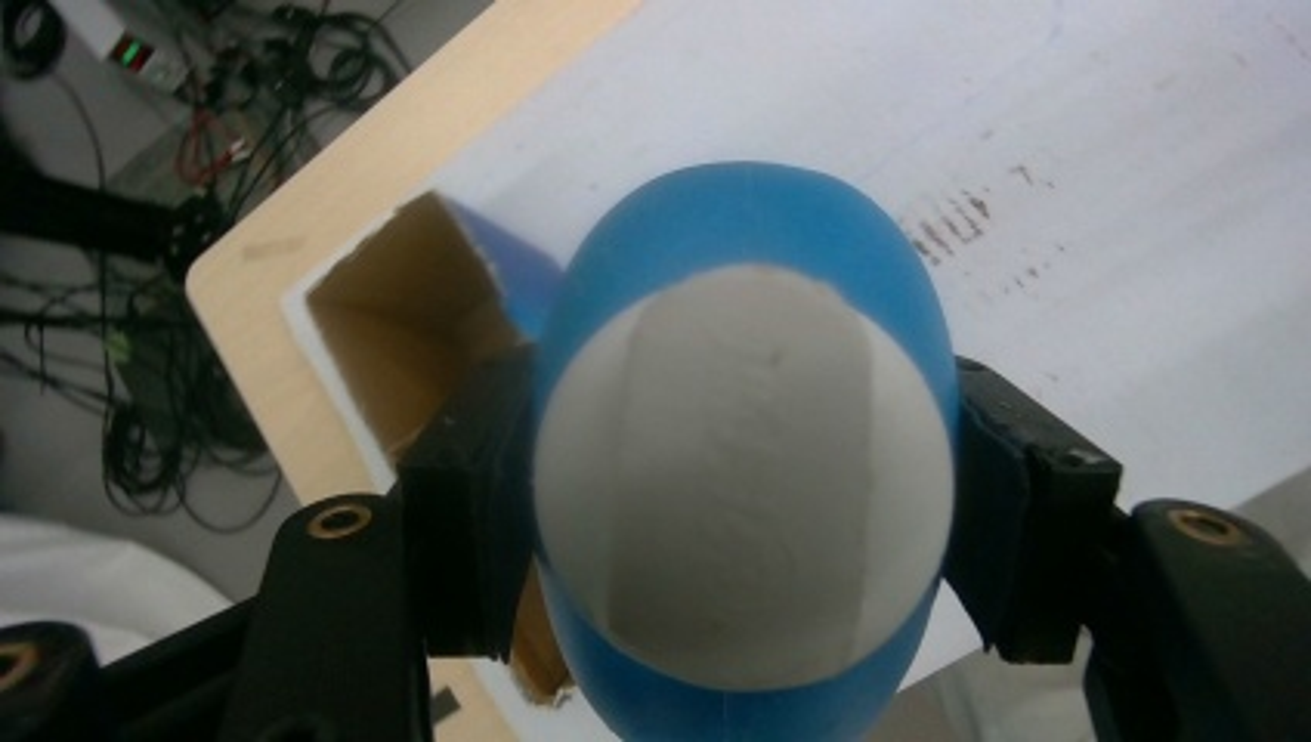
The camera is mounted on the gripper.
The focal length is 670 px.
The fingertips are 36cm off the work surface.
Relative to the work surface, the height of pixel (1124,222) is 0cm.
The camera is 48cm above the work surface.
